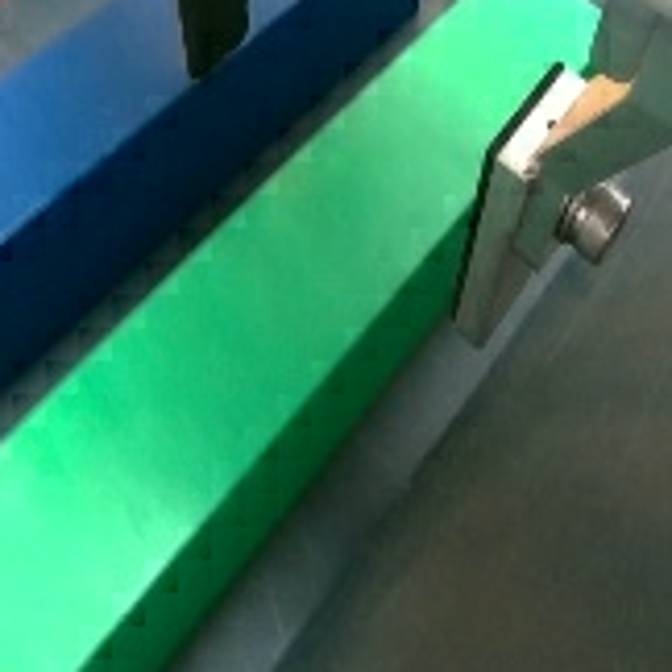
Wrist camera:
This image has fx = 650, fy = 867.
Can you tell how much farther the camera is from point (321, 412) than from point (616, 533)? about 3.0 centimetres
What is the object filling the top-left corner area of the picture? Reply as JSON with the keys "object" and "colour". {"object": "long straight-edged block or beam", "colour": "blue"}
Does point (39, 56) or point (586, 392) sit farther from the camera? point (39, 56)
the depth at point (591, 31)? about 18.1 centimetres
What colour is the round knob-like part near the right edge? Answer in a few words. Silvery metallic grey
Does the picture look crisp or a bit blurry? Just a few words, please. A bit blurry and low-resolution
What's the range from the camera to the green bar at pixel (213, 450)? about 12.6 centimetres
